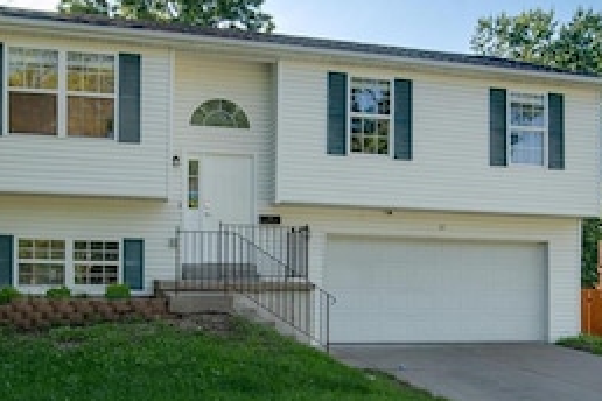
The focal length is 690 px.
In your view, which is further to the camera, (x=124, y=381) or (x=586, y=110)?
(x=586, y=110)

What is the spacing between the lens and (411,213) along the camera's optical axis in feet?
41.7

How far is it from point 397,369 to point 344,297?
10.2 ft

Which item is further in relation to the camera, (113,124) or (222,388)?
(113,124)

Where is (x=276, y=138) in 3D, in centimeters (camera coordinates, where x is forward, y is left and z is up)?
(1175, 44, 101)

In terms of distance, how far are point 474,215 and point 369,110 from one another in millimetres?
2815

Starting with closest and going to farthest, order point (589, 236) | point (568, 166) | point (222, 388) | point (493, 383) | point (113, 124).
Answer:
point (222, 388) → point (493, 383) → point (113, 124) → point (568, 166) → point (589, 236)

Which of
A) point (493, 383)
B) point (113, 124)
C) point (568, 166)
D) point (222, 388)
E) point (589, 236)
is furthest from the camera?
point (589, 236)

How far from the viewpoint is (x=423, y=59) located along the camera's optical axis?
12.6 meters

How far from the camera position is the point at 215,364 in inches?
266

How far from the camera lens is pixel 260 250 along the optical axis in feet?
38.5

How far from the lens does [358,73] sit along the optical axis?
12363 mm

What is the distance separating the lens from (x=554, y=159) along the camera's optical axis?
43.9 feet

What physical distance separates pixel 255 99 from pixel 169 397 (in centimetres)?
729

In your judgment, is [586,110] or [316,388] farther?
[586,110]

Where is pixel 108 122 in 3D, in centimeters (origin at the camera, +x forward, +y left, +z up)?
(1086, 306, 121)

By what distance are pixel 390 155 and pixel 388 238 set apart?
5.07ft

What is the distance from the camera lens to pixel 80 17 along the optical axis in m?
11.4

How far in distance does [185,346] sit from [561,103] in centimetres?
928

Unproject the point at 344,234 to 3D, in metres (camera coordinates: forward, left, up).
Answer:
(12.38, -0.74, -0.64)

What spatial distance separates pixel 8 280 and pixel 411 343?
7060 mm

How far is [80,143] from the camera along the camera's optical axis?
419 inches

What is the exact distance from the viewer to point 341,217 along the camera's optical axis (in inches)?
486
